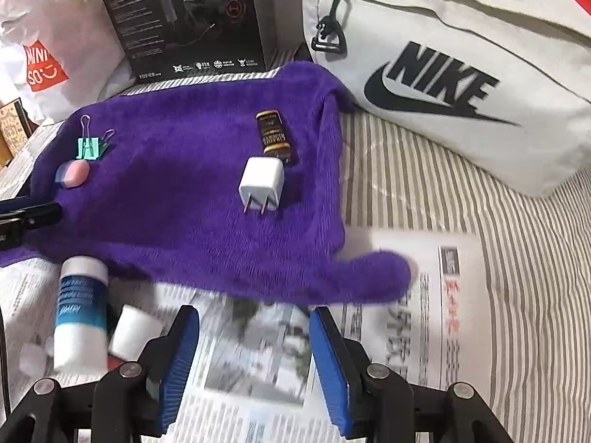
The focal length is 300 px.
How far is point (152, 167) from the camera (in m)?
0.275
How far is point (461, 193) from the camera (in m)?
0.207
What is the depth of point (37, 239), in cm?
21.6
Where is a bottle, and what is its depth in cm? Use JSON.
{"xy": [80, 322], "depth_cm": 15.3}
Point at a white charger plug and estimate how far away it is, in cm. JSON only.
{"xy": [260, 189], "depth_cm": 20.5}
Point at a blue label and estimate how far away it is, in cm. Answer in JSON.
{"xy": [83, 294], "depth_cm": 16.4}
